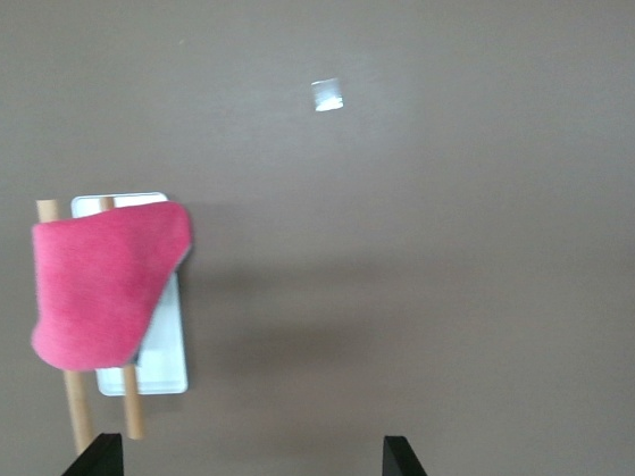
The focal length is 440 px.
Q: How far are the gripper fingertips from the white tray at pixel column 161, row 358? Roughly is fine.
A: Approx. 39 centimetres
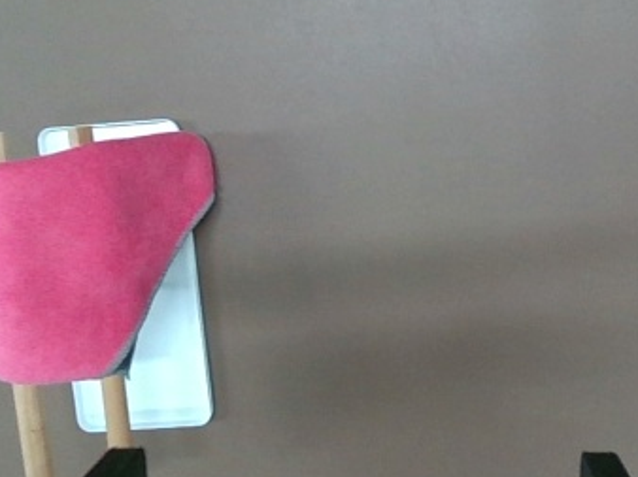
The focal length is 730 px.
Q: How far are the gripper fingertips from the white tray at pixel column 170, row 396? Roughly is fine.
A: Approx. 45 centimetres
